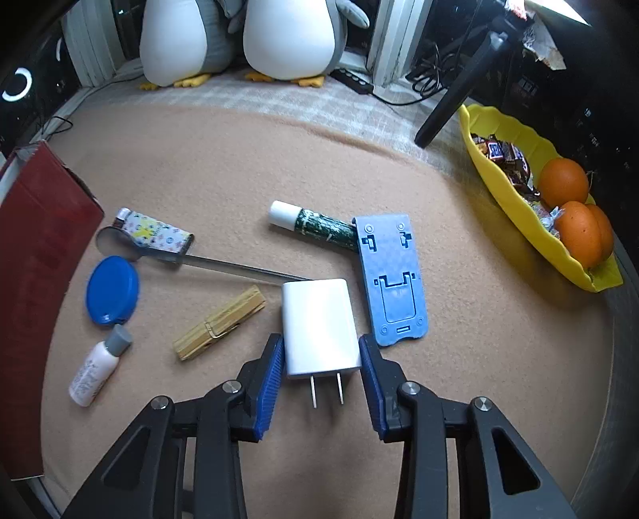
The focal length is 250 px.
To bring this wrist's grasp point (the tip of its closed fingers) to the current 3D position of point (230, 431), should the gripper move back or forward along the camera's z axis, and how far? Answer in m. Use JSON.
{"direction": "back", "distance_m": 0.067}

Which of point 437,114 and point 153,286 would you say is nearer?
point 153,286

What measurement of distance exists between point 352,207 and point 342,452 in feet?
0.531

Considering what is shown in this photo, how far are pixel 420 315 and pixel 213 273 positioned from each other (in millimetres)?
132

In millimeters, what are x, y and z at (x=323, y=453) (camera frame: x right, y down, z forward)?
(2, 101, 116)

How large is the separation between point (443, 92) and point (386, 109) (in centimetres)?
12.1

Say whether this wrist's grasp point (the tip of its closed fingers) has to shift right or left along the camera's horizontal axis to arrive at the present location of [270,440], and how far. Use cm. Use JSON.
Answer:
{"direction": "left", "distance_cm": 2.9}

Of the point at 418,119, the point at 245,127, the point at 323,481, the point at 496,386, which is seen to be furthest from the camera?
the point at 418,119

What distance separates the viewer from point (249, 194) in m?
0.169

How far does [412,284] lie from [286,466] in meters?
0.132

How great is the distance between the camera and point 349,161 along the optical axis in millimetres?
188

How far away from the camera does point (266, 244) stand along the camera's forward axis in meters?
0.156

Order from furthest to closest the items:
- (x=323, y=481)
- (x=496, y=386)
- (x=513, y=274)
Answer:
(x=513, y=274) → (x=496, y=386) → (x=323, y=481)

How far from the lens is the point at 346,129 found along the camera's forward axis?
206 mm

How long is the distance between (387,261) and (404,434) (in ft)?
0.324

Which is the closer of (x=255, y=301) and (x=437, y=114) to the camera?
(x=255, y=301)

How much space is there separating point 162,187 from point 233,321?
13.8 centimetres

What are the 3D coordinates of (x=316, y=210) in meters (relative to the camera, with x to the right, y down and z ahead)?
(-0.003, -0.047, 0.168)

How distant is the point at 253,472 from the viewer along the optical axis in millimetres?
107

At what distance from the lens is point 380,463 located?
115 millimetres

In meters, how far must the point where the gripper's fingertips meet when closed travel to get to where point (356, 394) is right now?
0.036

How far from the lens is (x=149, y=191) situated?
0.543 ft

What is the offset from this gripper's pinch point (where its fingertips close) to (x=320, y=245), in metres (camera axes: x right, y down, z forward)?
(-0.001, -0.057, 0.030)

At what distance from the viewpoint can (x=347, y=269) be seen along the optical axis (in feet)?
0.508

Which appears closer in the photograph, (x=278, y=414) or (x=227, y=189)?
(x=278, y=414)

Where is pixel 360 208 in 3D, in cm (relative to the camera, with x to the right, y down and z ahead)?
(2.8, -5.0, 17.2)

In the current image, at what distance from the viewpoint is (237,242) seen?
0.155 metres
